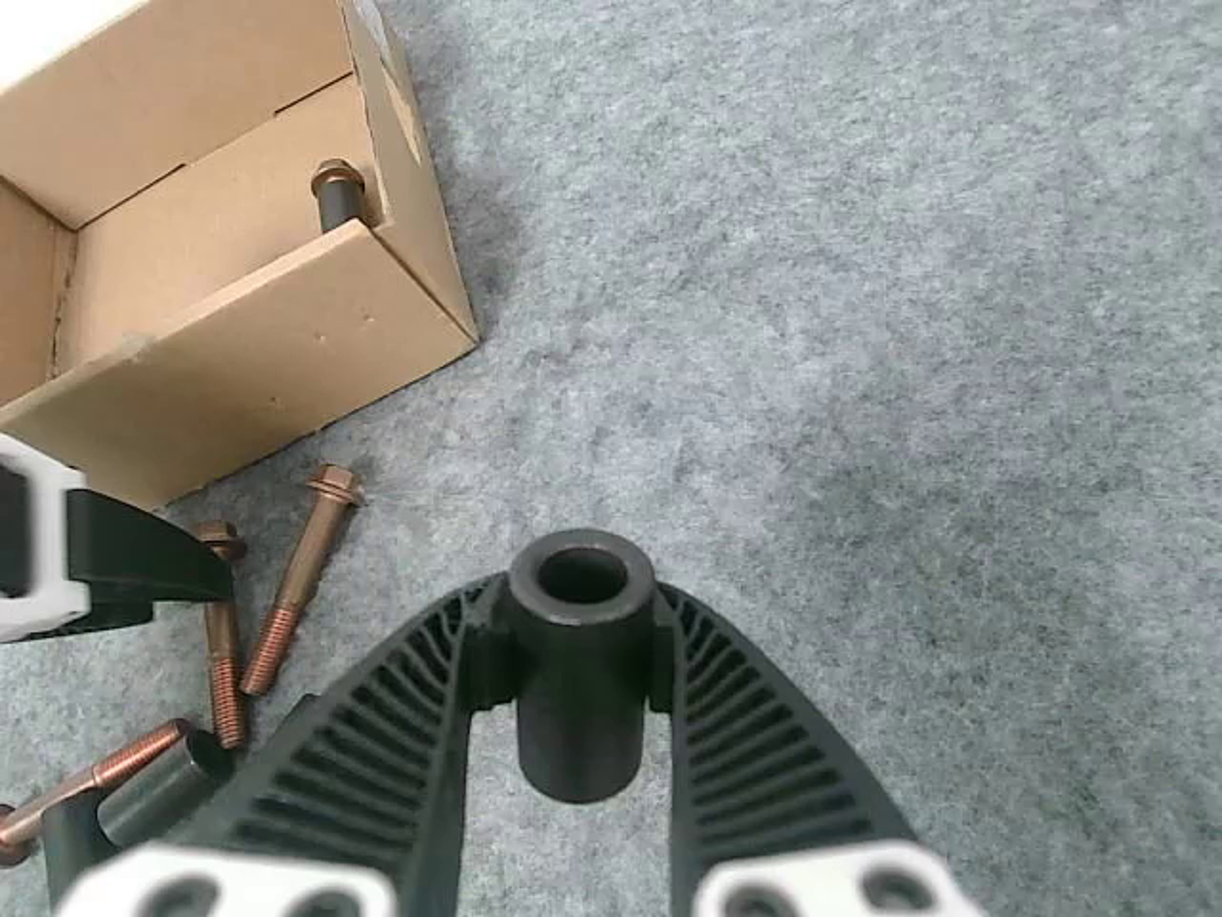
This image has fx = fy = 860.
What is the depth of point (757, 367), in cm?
26.2
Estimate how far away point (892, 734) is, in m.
0.208
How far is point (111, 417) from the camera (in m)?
0.271
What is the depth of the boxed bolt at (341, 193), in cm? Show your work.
True span ≈ 1.8 cm
Endpoints: (316, 197), (364, 190)
Apparent span = √((364 - 316)² + (197 - 190)²) = 49 px
Distance = focal length × true span / apparent span = 860 × 1.8 / 49 = 31.6 cm
